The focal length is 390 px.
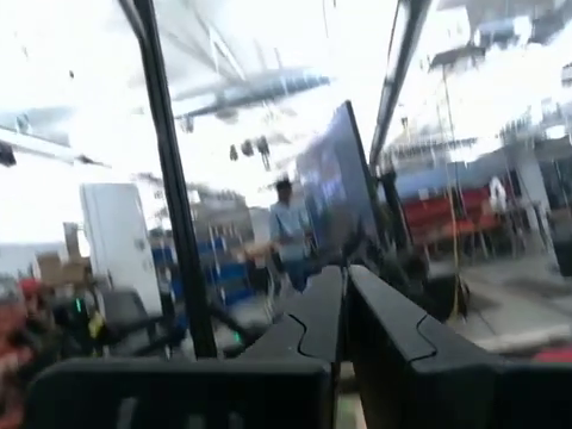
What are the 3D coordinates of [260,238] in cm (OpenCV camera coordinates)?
(-30.2, 30.1, 474.7)

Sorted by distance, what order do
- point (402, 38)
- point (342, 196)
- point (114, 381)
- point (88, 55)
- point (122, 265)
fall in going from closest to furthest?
point (114, 381), point (342, 196), point (402, 38), point (88, 55), point (122, 265)

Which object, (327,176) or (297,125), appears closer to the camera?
(327,176)

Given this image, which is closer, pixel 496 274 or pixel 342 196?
pixel 342 196

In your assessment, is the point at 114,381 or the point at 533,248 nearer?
the point at 114,381

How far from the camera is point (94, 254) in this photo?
12.802ft

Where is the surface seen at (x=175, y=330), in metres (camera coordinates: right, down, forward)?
(-0.283, 0.301, 1.007)

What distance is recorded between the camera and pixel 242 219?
4.80 m

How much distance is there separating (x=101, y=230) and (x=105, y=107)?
1262 mm

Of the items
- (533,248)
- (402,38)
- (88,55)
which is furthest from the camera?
(533,248)

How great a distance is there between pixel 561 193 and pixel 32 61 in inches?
219.65

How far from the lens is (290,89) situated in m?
4.03

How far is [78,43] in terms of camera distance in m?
3.24

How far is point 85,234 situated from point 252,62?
2387 millimetres

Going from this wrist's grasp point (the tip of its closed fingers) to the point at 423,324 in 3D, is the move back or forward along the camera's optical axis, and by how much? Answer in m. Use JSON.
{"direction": "back", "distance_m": 0.040}

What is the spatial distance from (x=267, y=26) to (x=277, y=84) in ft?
2.15

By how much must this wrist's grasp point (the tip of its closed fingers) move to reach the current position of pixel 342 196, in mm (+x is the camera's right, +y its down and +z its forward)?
(180, -83, 1210)

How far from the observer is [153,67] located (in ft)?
2.77

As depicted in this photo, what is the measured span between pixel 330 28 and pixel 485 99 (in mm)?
2256

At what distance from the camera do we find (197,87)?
4.03 meters

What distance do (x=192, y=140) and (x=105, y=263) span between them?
1755 mm

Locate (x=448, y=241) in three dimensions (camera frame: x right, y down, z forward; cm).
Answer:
(206.8, 34.1, 475.7)

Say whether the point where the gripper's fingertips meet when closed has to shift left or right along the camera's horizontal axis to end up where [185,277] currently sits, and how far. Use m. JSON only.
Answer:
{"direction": "left", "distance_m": 0.224}

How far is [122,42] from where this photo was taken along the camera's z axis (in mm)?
3325

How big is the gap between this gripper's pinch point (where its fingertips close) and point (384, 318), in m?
0.04

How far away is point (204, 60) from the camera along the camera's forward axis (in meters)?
3.69

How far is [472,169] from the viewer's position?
4698mm
